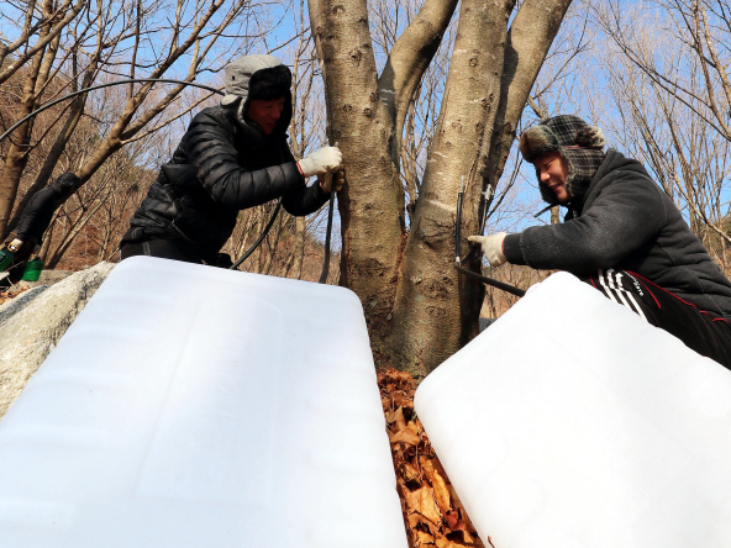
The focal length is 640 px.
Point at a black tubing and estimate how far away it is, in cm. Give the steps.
Pixel: (474, 272)
Endpoints: (457, 196), (517, 298)
Span in the image = sqrt((517 - 457)^2 + (298 - 196)^2) = 118 px
Real span: about 36.2 cm
Distance from the camera = focal length * real span / span in the image = 640 * 36.2 / 118 = 196.3 cm
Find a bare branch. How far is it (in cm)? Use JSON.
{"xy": [421, 41], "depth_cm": 252.5}
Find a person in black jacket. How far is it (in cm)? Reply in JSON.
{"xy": [631, 246], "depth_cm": 184.7}
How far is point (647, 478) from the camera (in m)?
1.125
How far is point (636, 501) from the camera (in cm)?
110.7
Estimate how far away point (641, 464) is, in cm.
114.2
